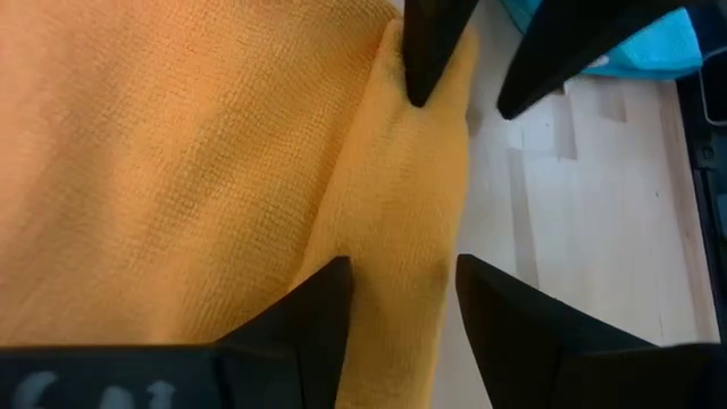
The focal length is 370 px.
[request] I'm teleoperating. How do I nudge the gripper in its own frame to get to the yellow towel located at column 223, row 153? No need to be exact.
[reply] Approximately 5 cm to the left, 3 cm up and 1 cm forward.
